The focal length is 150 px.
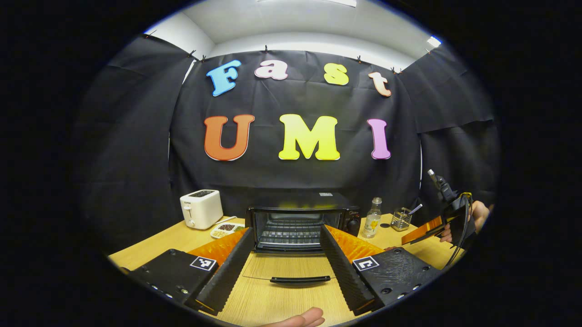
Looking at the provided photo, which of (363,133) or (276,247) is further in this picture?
(363,133)

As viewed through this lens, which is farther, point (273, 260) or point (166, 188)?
point (166, 188)

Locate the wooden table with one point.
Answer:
(154, 243)

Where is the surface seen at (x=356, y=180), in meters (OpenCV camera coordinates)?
(0.373, 0.096, 0.746)

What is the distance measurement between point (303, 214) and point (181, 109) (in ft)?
3.128

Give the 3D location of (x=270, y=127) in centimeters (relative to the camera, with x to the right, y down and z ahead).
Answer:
(-10.2, -24.1, 77.1)

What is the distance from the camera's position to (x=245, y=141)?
29.74 inches

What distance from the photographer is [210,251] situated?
8.0 cm

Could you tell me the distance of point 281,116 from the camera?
77.0cm

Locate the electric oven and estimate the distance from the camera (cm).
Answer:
[302, 222], 54.3 cm

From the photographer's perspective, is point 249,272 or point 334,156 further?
point 334,156

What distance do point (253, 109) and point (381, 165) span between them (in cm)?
84.2

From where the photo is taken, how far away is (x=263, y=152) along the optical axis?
0.764 metres

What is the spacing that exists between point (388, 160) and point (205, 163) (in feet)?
3.535

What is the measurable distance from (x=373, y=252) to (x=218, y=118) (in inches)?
35.33

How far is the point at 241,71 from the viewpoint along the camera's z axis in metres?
0.748

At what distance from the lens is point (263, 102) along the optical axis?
2.521 feet

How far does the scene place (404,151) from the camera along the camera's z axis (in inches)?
27.82

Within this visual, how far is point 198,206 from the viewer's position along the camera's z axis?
46.1cm
